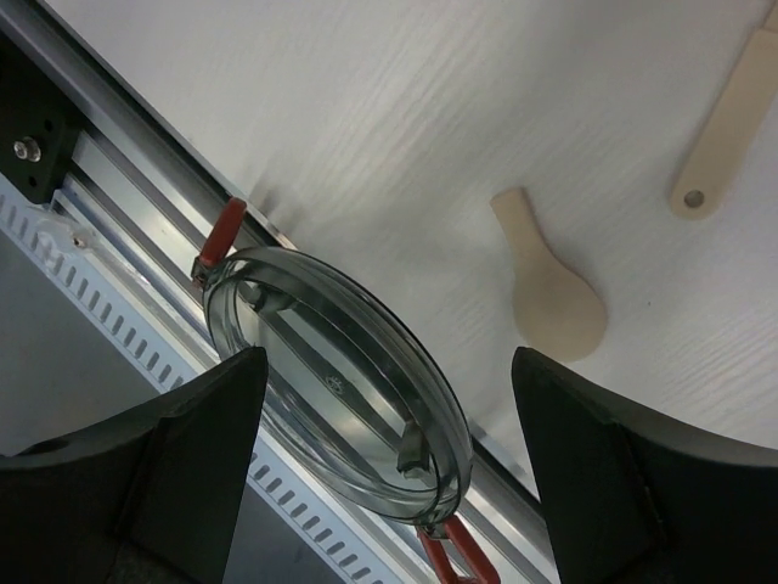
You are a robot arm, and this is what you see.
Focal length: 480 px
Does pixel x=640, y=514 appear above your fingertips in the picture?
no
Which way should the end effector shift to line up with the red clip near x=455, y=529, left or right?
right
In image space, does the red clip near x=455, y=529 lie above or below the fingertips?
below
